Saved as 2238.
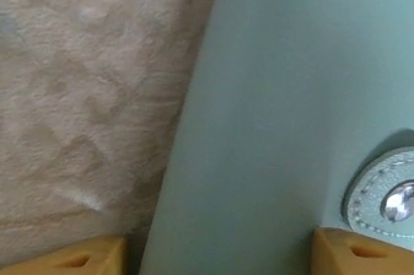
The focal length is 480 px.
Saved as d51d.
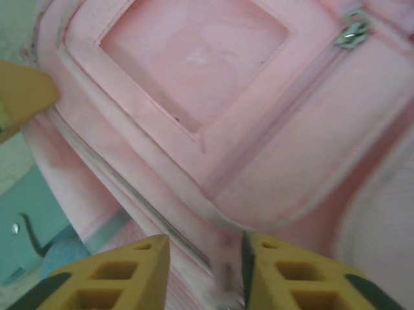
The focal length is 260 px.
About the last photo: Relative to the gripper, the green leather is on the left.
